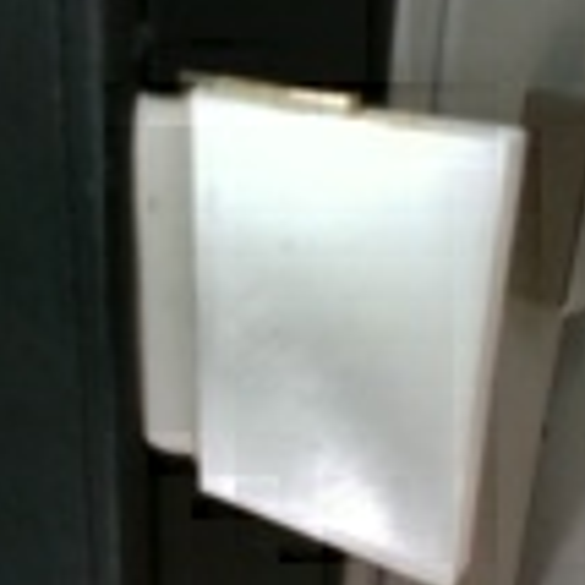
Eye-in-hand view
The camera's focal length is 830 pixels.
For this image, is the point at <461, 41> less than 5 centimeters away from the camera? (Y/N)
=> N
Work out how far the point at <461, 41> is from the point at <90, 19>. I need it in centimetres. Digits only.
=> 5.8
Depth reading at the point at <24, 456> (centimetres)? Digits only.
=> 11.5
